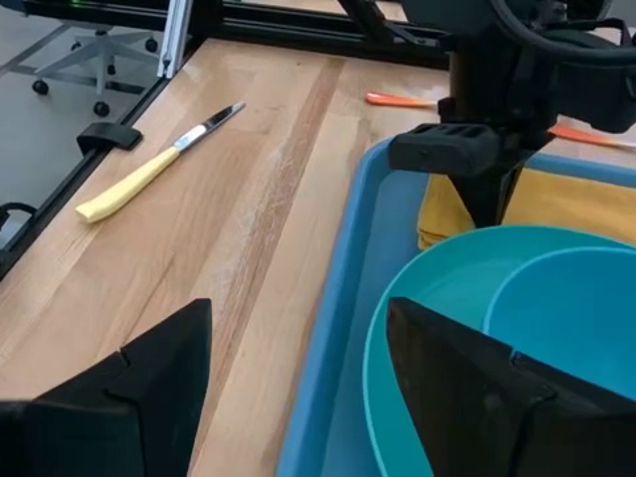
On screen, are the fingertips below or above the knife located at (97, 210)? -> Below
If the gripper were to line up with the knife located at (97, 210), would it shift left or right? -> Left
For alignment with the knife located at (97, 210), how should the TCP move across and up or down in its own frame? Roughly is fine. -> 14 cm left, 4 cm down
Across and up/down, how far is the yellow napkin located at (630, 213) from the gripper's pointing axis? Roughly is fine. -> 28 cm right, 4 cm down
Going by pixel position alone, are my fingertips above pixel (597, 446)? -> Yes
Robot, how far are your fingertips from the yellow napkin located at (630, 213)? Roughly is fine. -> 37 cm
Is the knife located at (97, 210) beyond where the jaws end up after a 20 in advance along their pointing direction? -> No
